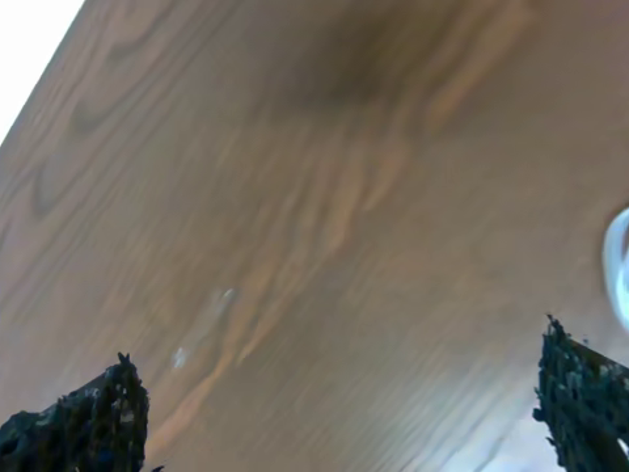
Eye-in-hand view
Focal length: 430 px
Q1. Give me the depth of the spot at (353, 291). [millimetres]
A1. approx. 301 mm

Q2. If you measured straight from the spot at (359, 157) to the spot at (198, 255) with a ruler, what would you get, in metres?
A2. approx. 0.154 m

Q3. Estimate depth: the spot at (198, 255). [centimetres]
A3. approx. 35.1 cm

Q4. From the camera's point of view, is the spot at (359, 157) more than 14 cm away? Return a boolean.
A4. true

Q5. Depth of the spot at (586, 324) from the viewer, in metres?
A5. approx. 0.245 m

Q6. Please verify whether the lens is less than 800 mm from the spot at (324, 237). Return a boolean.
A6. true

